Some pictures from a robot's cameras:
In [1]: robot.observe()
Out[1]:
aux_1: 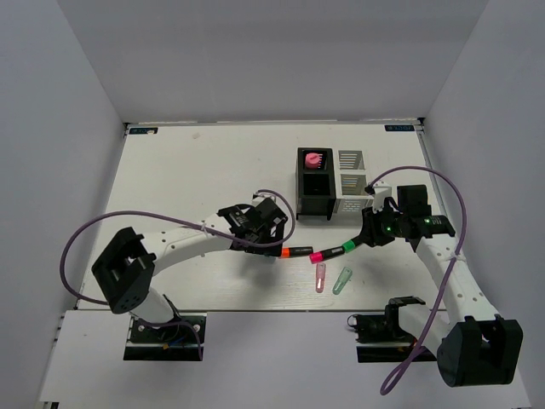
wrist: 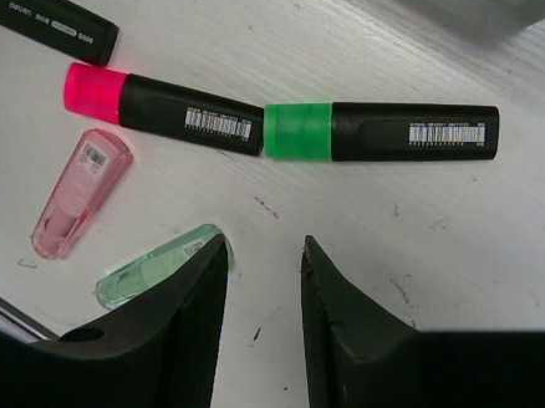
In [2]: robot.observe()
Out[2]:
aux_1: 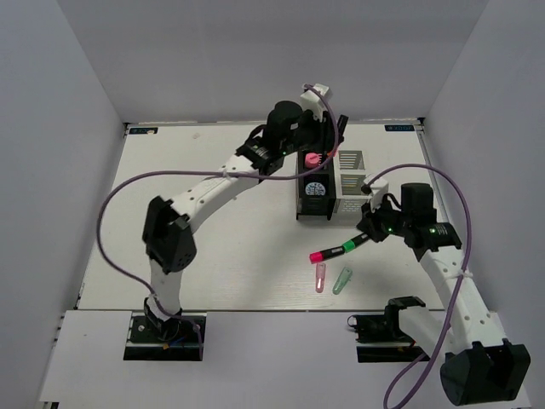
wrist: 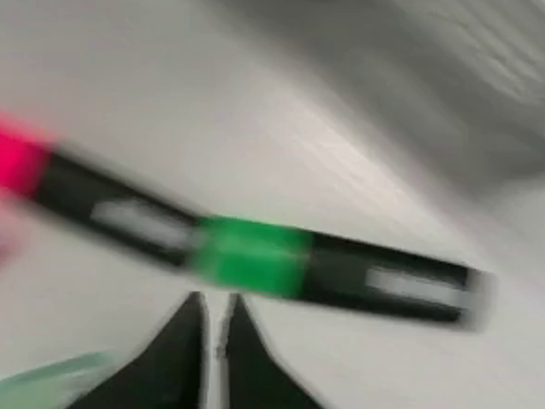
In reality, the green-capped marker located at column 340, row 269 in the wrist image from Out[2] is 25 mm wide.
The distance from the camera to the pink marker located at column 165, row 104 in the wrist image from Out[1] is 237 mm.
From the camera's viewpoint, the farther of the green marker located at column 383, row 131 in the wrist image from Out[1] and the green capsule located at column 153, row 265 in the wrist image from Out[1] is the green capsule.
